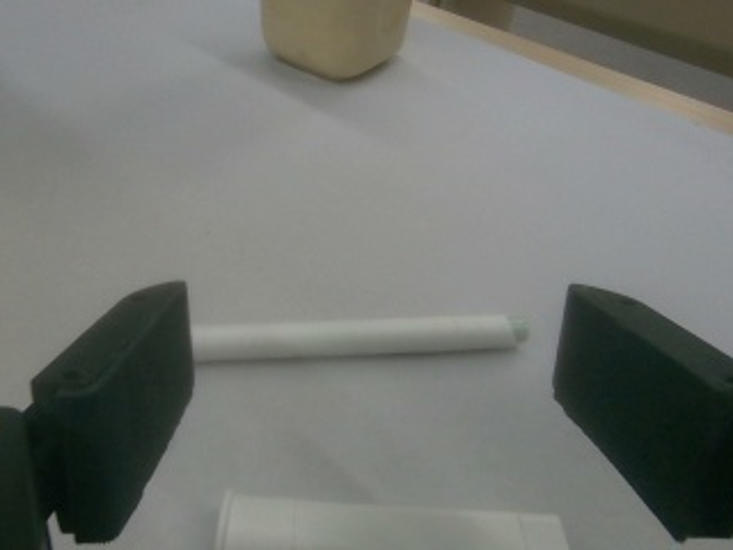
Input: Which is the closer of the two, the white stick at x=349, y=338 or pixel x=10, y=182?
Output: When the white stick at x=349, y=338 and pixel x=10, y=182 are compared by distance to the camera, the closer is the white stick at x=349, y=338.
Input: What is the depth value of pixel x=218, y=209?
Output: The depth of pixel x=218, y=209 is 23.3cm.
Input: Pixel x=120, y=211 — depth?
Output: Measured from the camera, pixel x=120, y=211 is 22.3cm away.
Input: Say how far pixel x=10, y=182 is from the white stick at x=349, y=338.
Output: The 3D distance between pixel x=10, y=182 and the white stick at x=349, y=338 comes to 18.4cm.
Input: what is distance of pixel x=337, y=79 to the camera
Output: The distance from the camera to pixel x=337, y=79 is 33.4cm.
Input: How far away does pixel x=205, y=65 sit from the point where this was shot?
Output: In camera coordinates, pixel x=205, y=65 has a depth of 33.0cm.
